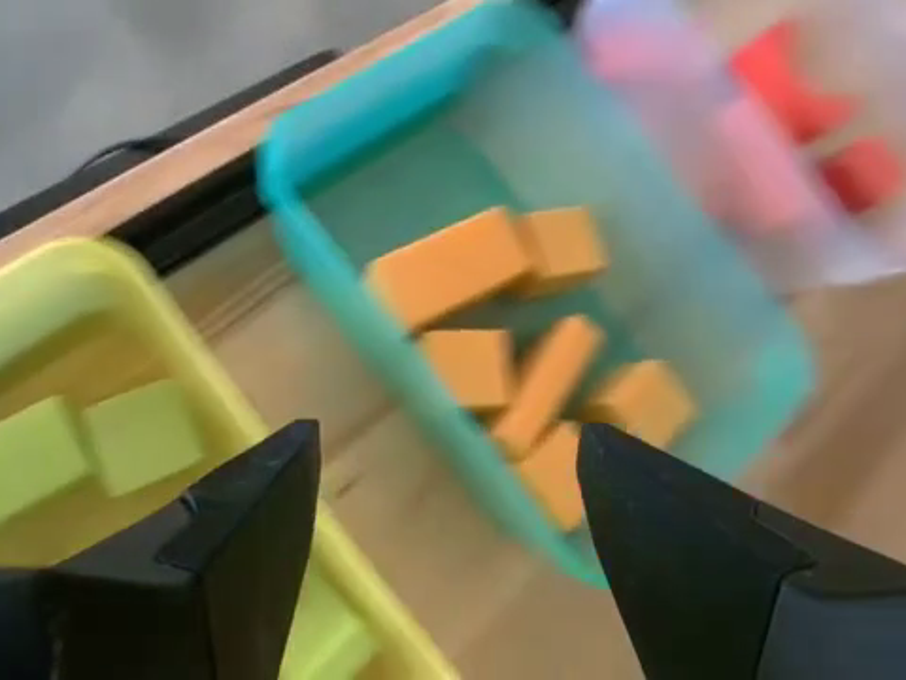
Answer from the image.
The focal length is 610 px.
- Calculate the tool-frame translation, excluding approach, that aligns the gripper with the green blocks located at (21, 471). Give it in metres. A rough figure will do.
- left 0.14 m, down 0.05 m
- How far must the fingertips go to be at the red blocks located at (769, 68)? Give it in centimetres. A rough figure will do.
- 31 cm
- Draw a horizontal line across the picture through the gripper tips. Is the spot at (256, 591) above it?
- no
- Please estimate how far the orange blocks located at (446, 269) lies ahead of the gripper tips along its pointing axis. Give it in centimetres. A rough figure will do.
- 13 cm
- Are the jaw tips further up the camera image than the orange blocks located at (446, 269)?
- no
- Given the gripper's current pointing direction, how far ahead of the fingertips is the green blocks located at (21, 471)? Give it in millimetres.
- 79 mm
